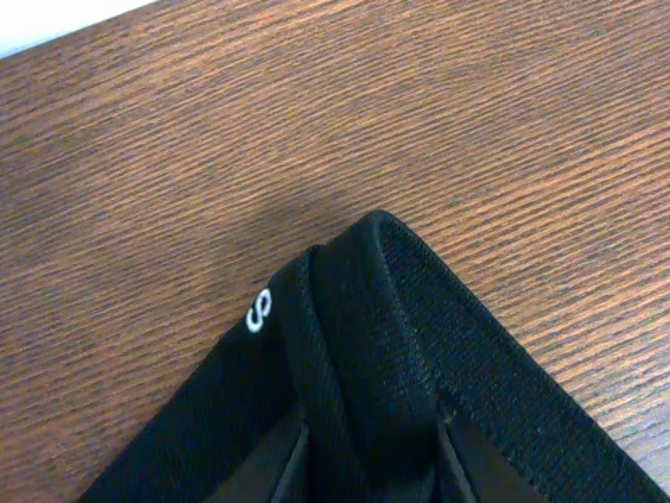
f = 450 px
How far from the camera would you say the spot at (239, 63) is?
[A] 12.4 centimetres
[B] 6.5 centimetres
A
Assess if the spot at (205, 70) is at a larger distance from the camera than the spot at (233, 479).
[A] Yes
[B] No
A
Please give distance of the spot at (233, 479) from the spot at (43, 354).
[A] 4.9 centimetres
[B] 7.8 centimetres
B
